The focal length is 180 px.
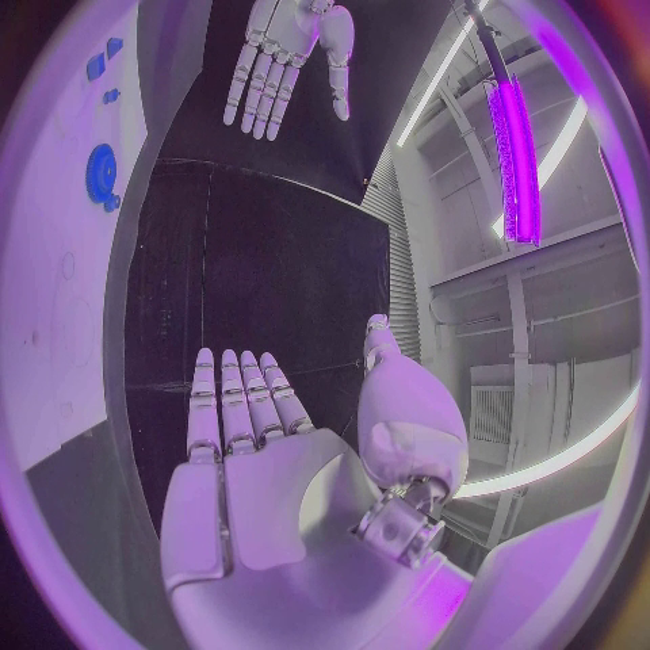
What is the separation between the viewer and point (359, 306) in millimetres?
1030

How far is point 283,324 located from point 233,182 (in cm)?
58.8

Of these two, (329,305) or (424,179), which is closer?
(329,305)

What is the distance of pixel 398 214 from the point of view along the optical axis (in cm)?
139.5

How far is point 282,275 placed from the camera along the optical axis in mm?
824

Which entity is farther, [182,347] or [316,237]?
[316,237]

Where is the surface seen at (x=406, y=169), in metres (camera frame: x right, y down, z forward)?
(0.958, -1.347, 1.588)

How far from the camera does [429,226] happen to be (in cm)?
171.2

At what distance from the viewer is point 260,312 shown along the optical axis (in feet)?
2.58

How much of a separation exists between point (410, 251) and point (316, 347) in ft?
3.78

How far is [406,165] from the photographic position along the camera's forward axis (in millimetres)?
1607

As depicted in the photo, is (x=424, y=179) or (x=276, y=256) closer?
(x=276, y=256)

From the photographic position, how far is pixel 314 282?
2.941ft

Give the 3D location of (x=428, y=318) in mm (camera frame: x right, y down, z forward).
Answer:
(1022, -41, 1526)

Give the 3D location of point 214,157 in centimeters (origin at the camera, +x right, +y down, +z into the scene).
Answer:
(-47.1, -60.4, 61.7)

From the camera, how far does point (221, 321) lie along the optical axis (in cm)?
71.0

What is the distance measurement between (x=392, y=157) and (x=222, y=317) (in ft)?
6.22

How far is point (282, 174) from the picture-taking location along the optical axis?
786 millimetres

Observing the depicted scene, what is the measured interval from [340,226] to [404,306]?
0.73 metres

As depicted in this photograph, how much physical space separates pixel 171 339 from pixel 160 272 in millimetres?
231

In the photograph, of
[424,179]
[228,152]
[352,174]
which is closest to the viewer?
[228,152]

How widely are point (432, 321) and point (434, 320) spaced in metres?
0.04

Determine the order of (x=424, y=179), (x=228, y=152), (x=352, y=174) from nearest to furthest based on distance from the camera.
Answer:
(x=228, y=152) < (x=352, y=174) < (x=424, y=179)
